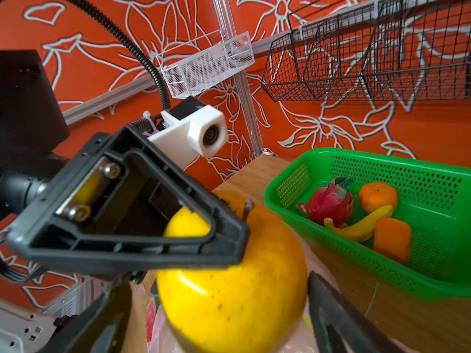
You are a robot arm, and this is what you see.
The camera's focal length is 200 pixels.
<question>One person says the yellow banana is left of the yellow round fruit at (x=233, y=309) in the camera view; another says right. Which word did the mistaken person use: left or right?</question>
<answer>left</answer>
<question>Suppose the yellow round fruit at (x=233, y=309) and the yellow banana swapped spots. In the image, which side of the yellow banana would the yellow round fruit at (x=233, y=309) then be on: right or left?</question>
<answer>right</answer>
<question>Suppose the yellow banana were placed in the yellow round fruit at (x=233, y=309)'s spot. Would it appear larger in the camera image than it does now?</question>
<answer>yes</answer>
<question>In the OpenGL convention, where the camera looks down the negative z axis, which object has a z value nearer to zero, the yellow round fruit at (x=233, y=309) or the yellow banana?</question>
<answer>the yellow round fruit</answer>
